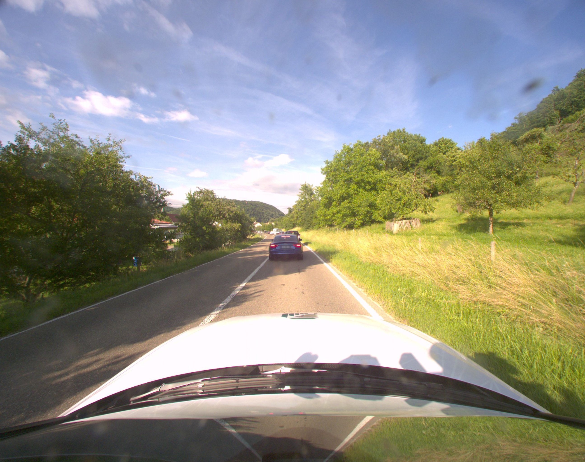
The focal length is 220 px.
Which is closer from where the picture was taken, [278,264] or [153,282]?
[153,282]

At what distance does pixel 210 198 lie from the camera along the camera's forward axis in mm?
29014

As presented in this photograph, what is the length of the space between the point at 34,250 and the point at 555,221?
72.8 ft

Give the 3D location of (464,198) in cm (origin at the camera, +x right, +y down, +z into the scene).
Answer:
(963, -177, 1256)

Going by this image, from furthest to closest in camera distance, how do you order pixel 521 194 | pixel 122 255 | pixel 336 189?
pixel 336 189
pixel 521 194
pixel 122 255

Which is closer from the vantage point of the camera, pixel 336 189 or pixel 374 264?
pixel 374 264

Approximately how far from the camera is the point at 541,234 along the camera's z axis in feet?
30.9

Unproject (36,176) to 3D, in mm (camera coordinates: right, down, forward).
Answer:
(-7812, -1577, 6583)

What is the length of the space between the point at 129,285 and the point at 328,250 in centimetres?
1188

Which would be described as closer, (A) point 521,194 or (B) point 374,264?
(B) point 374,264

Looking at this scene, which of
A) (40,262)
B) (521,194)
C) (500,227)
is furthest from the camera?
(500,227)

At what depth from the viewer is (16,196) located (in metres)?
6.05

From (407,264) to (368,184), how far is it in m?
23.1

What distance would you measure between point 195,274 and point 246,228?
2902cm

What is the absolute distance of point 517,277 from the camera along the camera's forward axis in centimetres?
467

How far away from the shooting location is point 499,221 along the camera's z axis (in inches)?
617

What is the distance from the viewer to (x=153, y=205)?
36.5 feet

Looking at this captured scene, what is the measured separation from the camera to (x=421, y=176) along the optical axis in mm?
31884

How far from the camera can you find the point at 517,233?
10090mm

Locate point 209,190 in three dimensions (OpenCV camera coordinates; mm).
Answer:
(-12535, -5600, 31544)

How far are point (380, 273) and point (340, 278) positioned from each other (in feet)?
4.12

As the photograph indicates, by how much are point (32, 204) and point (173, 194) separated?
5.01m

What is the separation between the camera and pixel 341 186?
93.9 feet
